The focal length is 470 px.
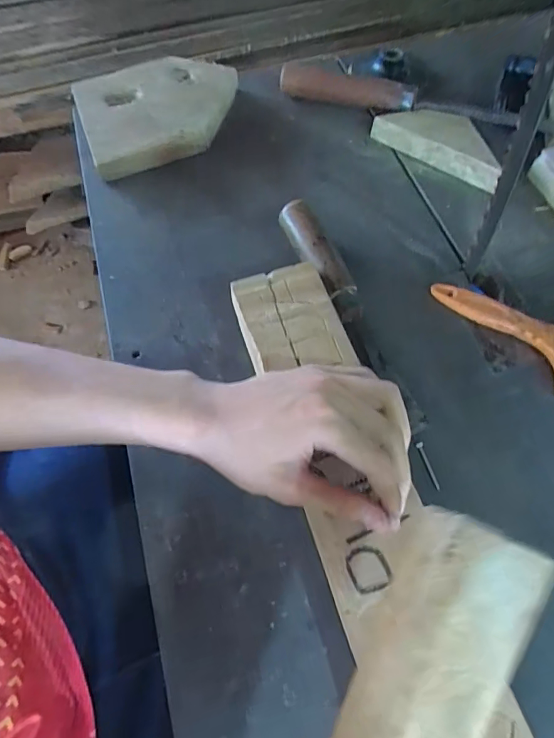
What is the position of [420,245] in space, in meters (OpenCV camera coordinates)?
(0.134, -0.115, 0.437)

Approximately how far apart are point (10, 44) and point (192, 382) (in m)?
1.291

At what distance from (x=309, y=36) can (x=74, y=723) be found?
141.1 cm

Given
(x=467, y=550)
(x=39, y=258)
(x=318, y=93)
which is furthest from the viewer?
(x=39, y=258)

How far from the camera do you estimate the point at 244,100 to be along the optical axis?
20.52 inches

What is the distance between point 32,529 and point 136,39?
4.174 feet

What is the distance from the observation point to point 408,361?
0.384 meters

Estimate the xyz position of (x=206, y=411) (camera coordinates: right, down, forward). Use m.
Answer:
(-0.043, 0.026, 0.286)

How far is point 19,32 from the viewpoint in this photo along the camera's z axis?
43.99 inches

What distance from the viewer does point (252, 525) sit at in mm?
334

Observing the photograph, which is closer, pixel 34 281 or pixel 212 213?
pixel 212 213

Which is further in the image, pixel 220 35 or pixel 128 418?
pixel 220 35

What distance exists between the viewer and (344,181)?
472mm

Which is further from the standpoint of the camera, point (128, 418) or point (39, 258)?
point (39, 258)

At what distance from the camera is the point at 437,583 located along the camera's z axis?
194 millimetres

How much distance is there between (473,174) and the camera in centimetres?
46.0

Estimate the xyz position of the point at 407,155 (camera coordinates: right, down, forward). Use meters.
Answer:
(0.135, -0.223, 0.485)

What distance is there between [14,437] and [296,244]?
0.264 metres

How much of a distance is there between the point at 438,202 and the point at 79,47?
116.0 cm

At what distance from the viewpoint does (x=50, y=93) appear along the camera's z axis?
113.6cm

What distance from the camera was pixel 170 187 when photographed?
0.486m

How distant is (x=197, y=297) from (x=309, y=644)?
283 mm

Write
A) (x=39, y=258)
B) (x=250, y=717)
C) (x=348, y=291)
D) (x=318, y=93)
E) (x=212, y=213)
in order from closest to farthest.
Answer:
(x=250, y=717)
(x=348, y=291)
(x=212, y=213)
(x=318, y=93)
(x=39, y=258)
